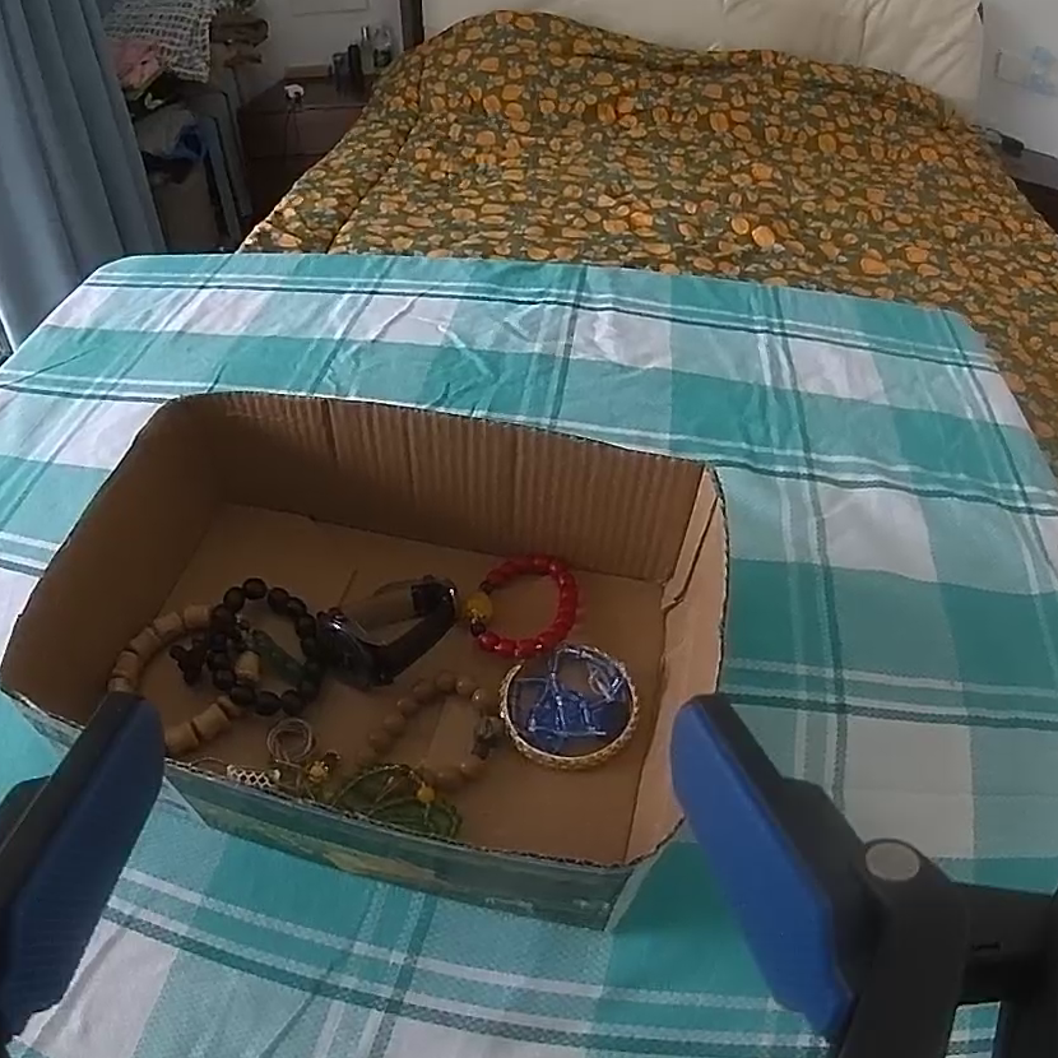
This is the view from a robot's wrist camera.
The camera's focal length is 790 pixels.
Looking at the teal checked cloth @ (288, 1054), would the cardboard box @ (316, 496) have to come closer to the camera or go farther from it to end up there?
closer
Camera directions only: what left/right, up/down and forward/back move takes the teal checked cloth @ (288, 1054) to the black watch @ (366, 663)? Answer in cm. Positive means left and down and forward.
[-2.9, -14.7, 11.0]
Camera stays still; the cardboard box @ (316, 496) moves. Right or left to be horizontally centred?
right
Take the black watch as the reference point: in the frame, is the cardboard box @ (316, 496) up or down from it?
up
